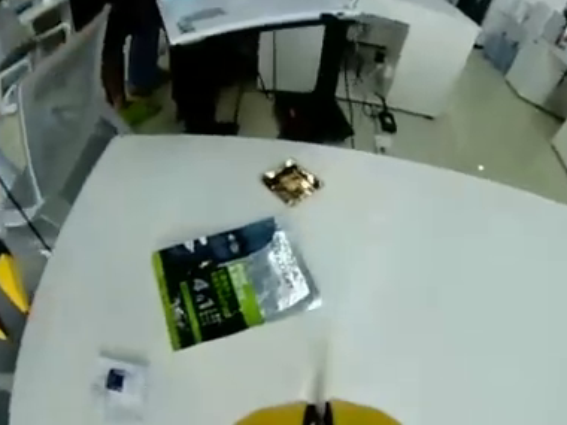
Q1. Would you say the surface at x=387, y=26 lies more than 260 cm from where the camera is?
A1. no

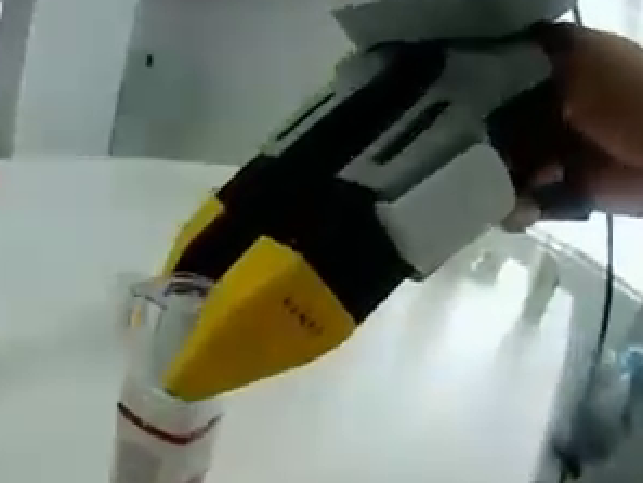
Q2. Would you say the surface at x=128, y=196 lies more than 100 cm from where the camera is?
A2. no

